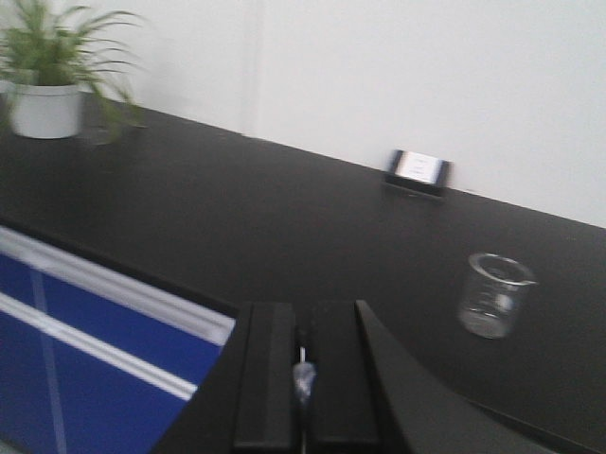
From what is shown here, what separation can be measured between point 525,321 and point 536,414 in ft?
0.626

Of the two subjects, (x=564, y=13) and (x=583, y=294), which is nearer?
(x=583, y=294)

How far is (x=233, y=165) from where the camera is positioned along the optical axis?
3.643 ft

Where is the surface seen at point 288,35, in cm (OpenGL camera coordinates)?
(-4.2, 45.8, -119.9)

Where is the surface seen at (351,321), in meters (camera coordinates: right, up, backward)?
(0.011, -0.025, -0.108)

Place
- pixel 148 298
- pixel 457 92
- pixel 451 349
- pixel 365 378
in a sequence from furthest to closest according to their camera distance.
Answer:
pixel 457 92
pixel 148 298
pixel 451 349
pixel 365 378

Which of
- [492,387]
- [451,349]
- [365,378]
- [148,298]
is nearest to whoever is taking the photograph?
[365,378]

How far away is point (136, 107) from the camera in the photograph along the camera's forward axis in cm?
143.1

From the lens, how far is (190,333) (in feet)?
2.300

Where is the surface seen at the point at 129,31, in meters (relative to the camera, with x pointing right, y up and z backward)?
(-0.514, 0.535, -1.372)

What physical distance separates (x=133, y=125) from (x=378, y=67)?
0.677m

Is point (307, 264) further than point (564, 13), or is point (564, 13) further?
point (564, 13)

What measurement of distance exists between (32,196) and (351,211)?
0.595m

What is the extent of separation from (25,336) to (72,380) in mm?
128

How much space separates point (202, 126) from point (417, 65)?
2.054 ft

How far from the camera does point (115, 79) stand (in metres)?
1.457

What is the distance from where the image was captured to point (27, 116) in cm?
107.0

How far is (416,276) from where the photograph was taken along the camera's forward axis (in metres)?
0.756

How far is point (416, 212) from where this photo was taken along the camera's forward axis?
1004mm

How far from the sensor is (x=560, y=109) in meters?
1.032

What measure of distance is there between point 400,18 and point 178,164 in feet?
2.010

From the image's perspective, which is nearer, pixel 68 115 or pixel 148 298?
pixel 148 298

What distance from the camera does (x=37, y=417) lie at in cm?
101.0
